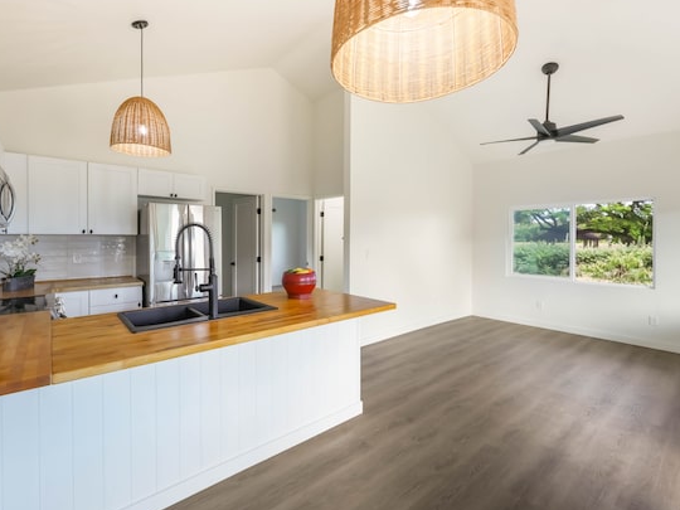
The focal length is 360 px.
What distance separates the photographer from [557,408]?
9.73 feet

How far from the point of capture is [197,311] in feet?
6.92

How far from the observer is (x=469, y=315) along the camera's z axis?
246 inches

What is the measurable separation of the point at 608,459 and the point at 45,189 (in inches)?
195

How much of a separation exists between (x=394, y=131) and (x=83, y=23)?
11.7 feet

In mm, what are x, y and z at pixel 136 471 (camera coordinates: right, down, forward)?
(-979, 1040, 1686)

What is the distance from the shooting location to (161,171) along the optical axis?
4.00 meters

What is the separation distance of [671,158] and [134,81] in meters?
6.41

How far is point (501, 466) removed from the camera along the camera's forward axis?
2215 millimetres

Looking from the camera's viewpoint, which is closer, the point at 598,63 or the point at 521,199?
the point at 598,63

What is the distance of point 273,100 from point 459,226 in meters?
3.58

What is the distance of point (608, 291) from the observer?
16.1 ft

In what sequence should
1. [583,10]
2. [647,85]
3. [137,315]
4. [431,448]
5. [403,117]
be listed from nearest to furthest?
1. [137,315]
2. [431,448]
3. [583,10]
4. [647,85]
5. [403,117]

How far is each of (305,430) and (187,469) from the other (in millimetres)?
773

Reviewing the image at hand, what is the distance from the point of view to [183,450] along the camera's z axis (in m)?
1.84

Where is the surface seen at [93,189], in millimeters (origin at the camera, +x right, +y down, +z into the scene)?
(-2512, -667, 3527)

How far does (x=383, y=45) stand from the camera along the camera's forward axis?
1.35m

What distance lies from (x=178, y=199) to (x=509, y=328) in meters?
4.98

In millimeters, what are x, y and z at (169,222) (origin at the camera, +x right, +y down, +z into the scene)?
(-1799, -345, 3672)

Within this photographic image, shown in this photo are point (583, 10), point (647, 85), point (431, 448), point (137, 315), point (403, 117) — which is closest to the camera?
point (137, 315)

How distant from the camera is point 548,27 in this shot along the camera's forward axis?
3521 millimetres

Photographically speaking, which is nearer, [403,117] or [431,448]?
[431,448]

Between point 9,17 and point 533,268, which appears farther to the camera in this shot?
point 533,268
